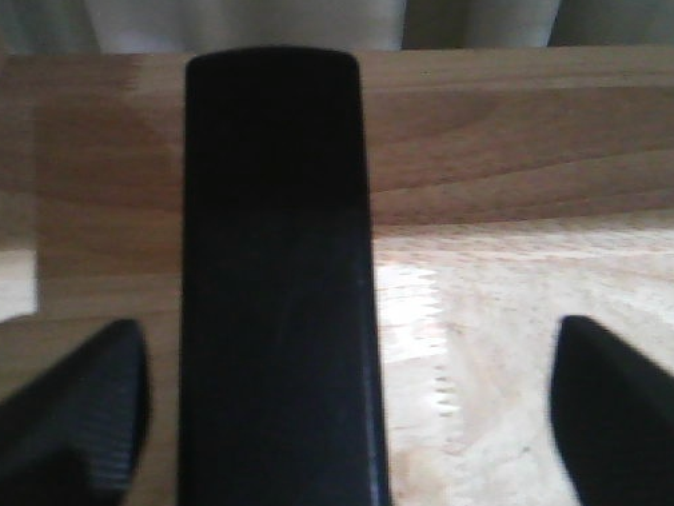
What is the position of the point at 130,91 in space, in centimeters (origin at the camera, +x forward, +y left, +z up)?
(26.0, 8.2, 6.4)

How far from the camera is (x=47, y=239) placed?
21.7cm

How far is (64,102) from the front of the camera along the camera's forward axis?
253mm

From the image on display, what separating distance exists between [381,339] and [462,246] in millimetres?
40

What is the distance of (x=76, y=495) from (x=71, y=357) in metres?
0.019

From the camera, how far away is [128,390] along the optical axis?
10.3 cm

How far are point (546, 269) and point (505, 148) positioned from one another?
0.048 m

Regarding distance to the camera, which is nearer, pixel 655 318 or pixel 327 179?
pixel 327 179

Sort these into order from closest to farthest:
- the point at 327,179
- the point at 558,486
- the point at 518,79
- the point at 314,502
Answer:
1. the point at 314,502
2. the point at 327,179
3. the point at 558,486
4. the point at 518,79

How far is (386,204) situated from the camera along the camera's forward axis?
0.212 metres

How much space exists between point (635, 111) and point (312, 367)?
173 millimetres

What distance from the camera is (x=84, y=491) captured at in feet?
0.296

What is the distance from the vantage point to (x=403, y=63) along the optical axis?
0.259 meters

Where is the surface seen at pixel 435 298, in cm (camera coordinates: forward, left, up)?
(19.2, -2.9, -1.3)

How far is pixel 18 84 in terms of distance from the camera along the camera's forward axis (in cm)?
25.6

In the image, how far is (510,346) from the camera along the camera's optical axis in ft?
0.603

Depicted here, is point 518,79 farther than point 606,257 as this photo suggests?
Yes

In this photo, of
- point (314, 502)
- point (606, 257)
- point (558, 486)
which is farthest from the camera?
point (606, 257)

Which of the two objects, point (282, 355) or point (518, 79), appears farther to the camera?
point (518, 79)

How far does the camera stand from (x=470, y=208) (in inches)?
8.22

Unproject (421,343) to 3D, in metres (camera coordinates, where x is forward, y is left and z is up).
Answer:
(0.184, -0.023, -0.025)
